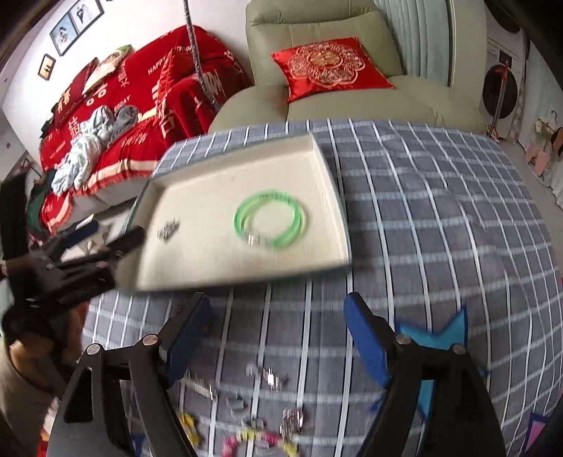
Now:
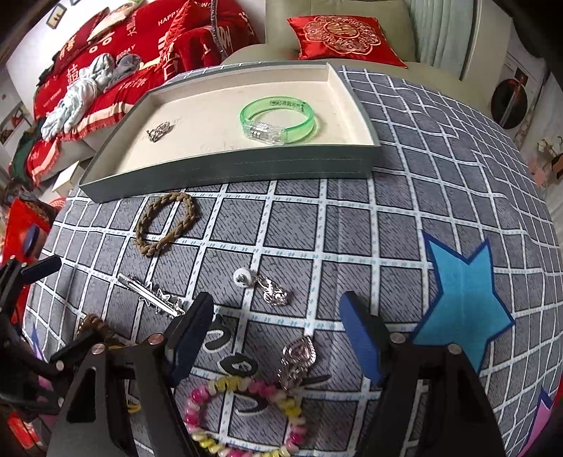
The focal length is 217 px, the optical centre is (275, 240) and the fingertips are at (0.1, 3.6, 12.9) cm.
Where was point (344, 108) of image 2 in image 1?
[326, 200]
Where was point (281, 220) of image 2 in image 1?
[277, 324]
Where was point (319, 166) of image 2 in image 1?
[304, 275]
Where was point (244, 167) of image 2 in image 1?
[244, 280]
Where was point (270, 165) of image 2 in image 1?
[263, 282]
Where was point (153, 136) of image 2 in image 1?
[163, 236]
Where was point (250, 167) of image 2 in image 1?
[249, 280]
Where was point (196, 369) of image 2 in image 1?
[228, 425]
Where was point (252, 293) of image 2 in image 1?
[260, 378]
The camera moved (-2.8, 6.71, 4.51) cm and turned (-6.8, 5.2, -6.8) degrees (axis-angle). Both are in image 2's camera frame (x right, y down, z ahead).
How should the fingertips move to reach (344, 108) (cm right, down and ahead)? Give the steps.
Same point in image 1: (326, 200)
Lens distortion: too large to triangulate
Depth by eye ≈ 19.7 cm
Right of the camera ≈ 7.6 cm
Down from the camera ≈ -14.4 cm
Offset = (right, down, depth) - fingertips = (7.6, -14.4, 19.7) - (0.1, 3.6, 12.9) = (7.5, -18.0, 6.8) cm
Between the fingers? no
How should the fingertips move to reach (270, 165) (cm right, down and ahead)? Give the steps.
Same point in image 1: (263, 282)
Lens distortion: small
Corrected for the turn = (263, 282) rotated by (6.8, -5.2, 6.8) degrees = (240, 253)
Disparity in y = 253 - 165 = 88 px
Pixels from centre = 253 - 240 = 13 px
Depth = (focal length · move down - pixels from centre · move ahead) / disparity = (217 · 6.71 - 13 · 4.51) / 88 = (1456.07 - 58.63) / 88 = 1397.44 / 88 = 15.9 cm
Right of the camera ≈ -0.4 cm
Down from the camera ≈ -5.7 cm
Offset = (right, down, depth) - fingertips = (-0.4, -5.7, 15.9) - (0.1, 3.6, 12.9) = (-0.5, -9.3, 3.0) cm
Between the fingers? no
